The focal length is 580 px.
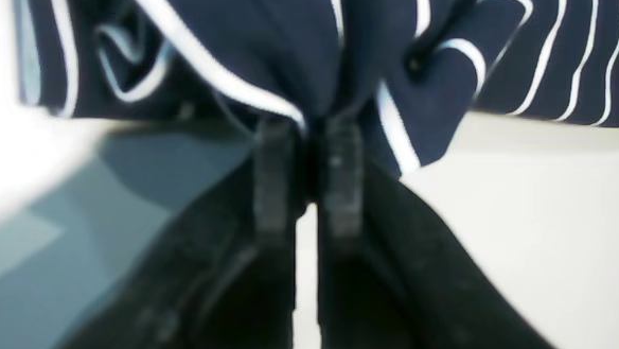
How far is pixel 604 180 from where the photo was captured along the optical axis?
27.8 centimetres

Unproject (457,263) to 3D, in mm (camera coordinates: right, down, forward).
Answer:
(20, 12, 77)

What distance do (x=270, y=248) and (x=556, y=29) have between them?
16.1cm

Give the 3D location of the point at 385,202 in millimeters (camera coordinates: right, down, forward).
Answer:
(12, 4, 89)

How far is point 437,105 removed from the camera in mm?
151

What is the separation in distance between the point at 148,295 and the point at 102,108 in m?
0.059

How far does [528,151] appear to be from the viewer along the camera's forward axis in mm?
239

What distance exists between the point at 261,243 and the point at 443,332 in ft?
0.100

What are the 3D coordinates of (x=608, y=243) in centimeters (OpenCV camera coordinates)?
(14.9, 3.5, 28.4)

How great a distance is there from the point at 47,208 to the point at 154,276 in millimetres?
57

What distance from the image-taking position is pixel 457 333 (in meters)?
0.065

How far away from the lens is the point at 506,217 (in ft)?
0.759

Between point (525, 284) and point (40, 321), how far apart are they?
0.191m

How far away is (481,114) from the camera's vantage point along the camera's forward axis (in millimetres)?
219

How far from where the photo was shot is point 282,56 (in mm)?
119

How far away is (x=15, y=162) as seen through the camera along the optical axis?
0.118 metres

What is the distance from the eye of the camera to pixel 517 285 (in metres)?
0.237

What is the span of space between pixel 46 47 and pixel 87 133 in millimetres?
20
